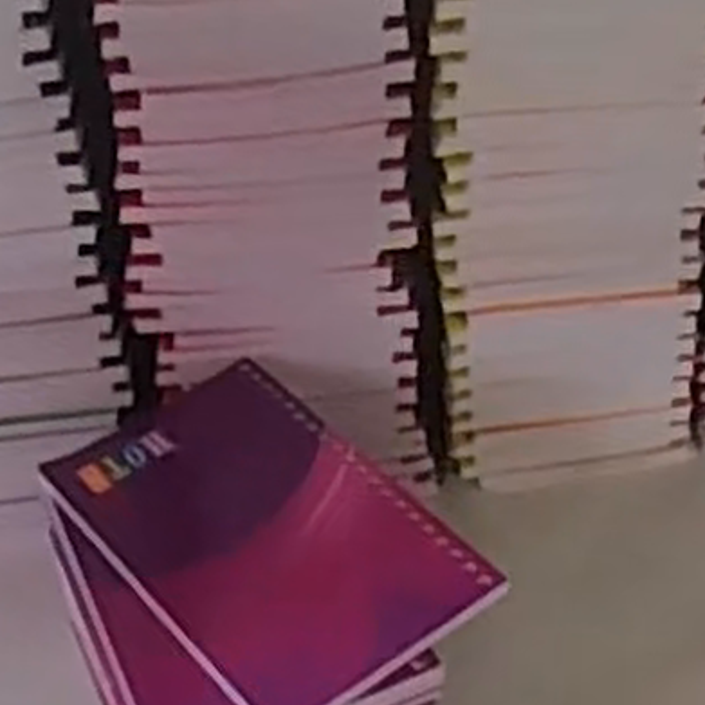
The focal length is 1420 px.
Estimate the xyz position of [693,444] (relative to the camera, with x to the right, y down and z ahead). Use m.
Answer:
(0.130, 0.035, 0.540)

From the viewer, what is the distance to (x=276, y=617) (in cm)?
39.4

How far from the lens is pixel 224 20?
408 millimetres

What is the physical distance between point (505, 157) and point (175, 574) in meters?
0.162

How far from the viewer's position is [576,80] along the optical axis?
425 mm

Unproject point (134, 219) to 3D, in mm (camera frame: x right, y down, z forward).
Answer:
(-68, -41, 443)

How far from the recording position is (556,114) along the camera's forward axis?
43.5cm

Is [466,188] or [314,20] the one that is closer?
[314,20]

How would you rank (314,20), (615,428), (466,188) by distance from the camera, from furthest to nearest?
(615,428), (466,188), (314,20)

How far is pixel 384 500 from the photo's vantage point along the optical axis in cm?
42.2

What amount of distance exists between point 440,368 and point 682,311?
8.6 cm

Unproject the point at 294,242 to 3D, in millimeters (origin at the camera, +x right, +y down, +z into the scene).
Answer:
(-18, -35, 454)

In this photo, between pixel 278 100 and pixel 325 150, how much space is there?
2.2cm

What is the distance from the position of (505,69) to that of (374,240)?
0.224ft

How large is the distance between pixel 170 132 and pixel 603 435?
0.204m

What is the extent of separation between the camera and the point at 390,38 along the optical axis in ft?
1.354

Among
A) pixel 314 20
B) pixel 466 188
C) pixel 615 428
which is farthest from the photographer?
pixel 615 428

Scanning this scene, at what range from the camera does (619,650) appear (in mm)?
483

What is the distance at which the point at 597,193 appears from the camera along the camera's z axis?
45.5 centimetres

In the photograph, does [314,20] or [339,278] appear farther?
[339,278]

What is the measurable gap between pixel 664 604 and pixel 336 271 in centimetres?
16.6

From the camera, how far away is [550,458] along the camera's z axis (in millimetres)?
535
